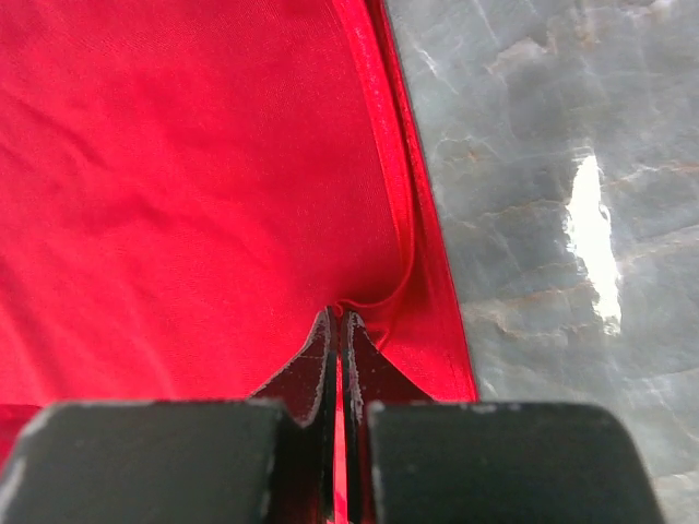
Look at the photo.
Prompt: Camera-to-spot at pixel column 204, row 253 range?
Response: The depth of the spot at pixel column 204, row 253 is 16.5 cm.

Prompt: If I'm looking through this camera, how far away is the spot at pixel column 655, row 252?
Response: Judging by eye, the spot at pixel column 655, row 252 is 11.2 cm from the camera.

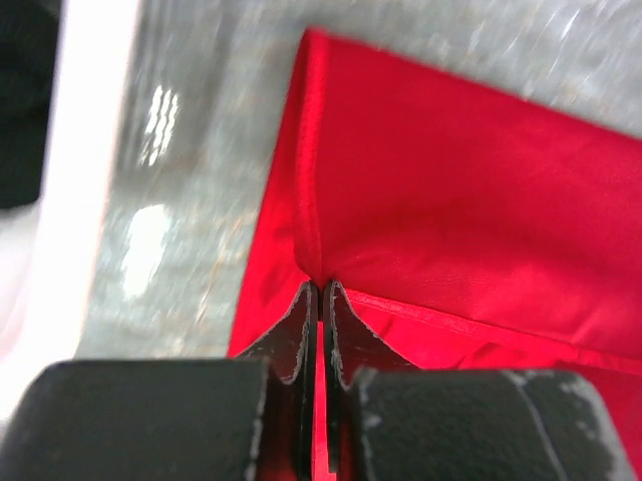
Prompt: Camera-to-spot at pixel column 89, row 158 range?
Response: The depth of the spot at pixel column 89, row 158 is 18.6 cm.

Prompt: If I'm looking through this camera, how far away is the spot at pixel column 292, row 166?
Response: Judging by eye, the spot at pixel column 292, row 166 is 20.6 cm from the camera.

